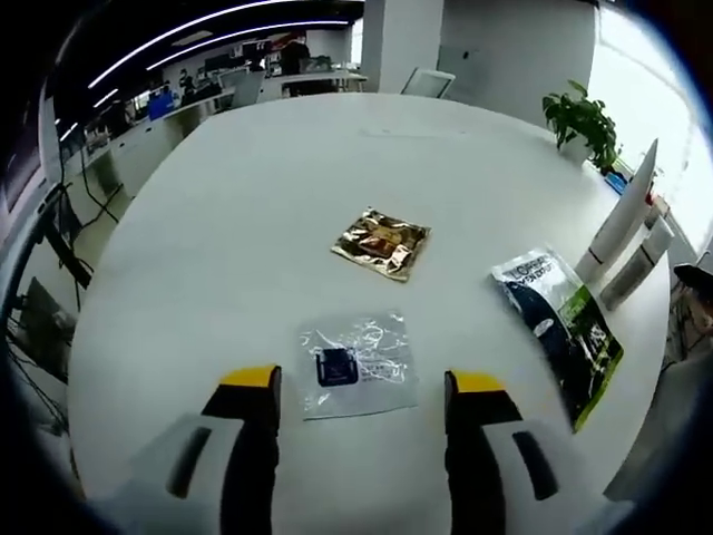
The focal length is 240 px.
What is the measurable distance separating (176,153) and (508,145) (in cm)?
81.4

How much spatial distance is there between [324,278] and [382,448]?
0.393ft

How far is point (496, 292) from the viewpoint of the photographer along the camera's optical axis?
16.5 centimetres

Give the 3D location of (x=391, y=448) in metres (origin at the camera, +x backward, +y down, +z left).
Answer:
(-0.097, 0.096, -0.016)

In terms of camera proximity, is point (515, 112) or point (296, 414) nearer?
point (296, 414)

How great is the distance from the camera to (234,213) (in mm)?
217

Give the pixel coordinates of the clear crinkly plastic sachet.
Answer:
(358, 363)

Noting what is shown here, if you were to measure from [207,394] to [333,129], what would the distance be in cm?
44.4

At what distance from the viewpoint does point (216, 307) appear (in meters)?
0.148

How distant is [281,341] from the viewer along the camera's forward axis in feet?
0.446

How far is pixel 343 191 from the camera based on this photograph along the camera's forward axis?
0.800 ft

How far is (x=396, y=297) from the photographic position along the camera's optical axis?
16.1 centimetres

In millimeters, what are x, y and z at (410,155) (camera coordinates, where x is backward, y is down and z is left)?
(-318, -166, -74)

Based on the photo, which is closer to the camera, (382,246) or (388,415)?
(388,415)

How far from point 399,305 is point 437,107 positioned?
0.794 metres

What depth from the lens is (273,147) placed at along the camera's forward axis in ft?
1.095

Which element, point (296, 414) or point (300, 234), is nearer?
point (296, 414)

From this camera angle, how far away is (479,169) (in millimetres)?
310
